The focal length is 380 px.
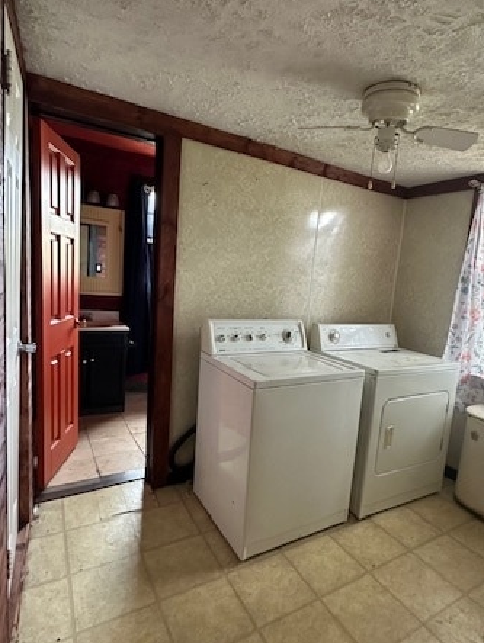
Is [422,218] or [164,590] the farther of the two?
[422,218]

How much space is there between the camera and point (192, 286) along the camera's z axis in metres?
2.32

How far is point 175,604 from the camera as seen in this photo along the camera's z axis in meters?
1.56

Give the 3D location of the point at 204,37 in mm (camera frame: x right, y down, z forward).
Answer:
(-122, -990, 1382)

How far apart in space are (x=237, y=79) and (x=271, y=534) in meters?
2.12

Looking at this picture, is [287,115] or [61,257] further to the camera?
[61,257]

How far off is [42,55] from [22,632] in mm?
2263

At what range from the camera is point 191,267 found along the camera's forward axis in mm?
2308

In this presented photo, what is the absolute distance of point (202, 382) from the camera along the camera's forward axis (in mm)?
2257

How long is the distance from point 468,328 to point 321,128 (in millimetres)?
1651

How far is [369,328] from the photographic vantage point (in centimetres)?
281

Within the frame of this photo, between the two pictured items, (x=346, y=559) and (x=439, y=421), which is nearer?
(x=346, y=559)

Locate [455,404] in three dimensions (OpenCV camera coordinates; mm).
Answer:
(1565, 609, 2585)

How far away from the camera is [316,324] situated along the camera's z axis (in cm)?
260

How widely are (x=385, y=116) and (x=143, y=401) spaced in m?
3.40

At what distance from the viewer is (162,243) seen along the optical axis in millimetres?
2208

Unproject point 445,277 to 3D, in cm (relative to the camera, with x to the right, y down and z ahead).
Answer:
(154, -32, 273)

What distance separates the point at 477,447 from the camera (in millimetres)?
2204

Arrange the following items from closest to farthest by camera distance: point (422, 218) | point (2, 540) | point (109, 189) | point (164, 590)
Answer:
point (2, 540), point (164, 590), point (422, 218), point (109, 189)

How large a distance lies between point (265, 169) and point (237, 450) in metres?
1.72

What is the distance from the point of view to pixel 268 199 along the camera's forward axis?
97.1 inches

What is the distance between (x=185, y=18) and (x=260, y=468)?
69.7 inches

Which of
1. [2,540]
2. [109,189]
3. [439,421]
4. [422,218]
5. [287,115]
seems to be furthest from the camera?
[109,189]
